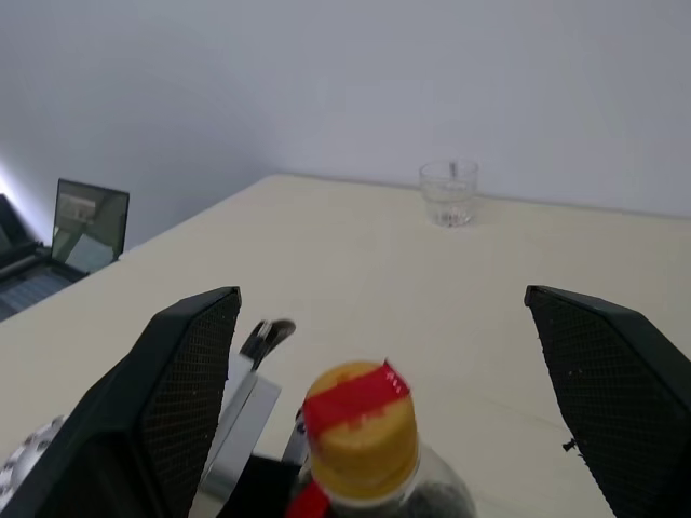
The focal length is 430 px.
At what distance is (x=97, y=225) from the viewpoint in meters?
0.942

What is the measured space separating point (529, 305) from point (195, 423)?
0.259ft

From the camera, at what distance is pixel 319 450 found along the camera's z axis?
109 mm

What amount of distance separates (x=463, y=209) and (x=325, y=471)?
54.6 centimetres

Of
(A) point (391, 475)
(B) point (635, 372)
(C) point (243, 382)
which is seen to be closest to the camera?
(B) point (635, 372)

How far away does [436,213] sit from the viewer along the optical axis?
0.620m

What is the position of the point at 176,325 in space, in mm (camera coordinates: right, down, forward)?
(-28, 11, 73)

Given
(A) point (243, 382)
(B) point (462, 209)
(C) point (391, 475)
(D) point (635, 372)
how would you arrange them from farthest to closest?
1. (B) point (462, 209)
2. (A) point (243, 382)
3. (C) point (391, 475)
4. (D) point (635, 372)

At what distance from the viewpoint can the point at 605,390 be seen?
0.073 m

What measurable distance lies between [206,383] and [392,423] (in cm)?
5.0

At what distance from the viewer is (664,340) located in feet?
0.228

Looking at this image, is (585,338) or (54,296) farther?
(54,296)

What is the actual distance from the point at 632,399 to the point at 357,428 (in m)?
0.060

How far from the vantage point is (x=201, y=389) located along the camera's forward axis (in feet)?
0.250

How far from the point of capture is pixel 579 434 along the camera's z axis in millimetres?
81

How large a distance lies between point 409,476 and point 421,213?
1.889 feet

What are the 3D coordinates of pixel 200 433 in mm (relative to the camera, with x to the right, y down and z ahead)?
(-25, 31, 76)

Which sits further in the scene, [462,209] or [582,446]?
[462,209]

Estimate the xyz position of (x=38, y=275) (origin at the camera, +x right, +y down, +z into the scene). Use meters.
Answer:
(-0.736, 0.042, 1.027)

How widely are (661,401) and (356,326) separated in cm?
40.3

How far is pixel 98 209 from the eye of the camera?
939mm

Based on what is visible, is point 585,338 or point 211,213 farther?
point 211,213

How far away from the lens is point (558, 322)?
0.089 meters
